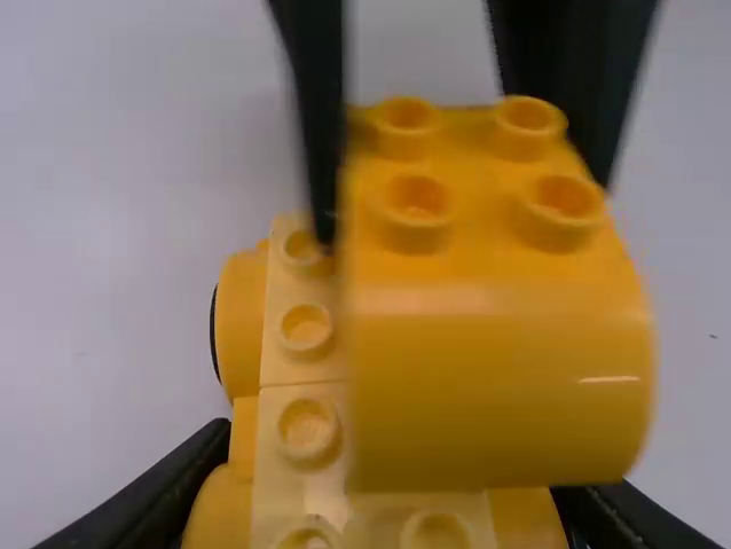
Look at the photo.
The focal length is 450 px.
**Question:** Which would the camera see as farther away: the point at [700, 36] or the point at [563, 245]?
A) the point at [700, 36] B) the point at [563, 245]
**Answer:** A

**Question:** Which would the camera see as farther away: the point at [207, 288] or the point at [275, 383]?
A) the point at [207, 288] B) the point at [275, 383]
**Answer:** A

**Question:** Which would the camera see as farther away: the point at [180, 300] or the point at [265, 420]?
A) the point at [265, 420] B) the point at [180, 300]
**Answer:** B

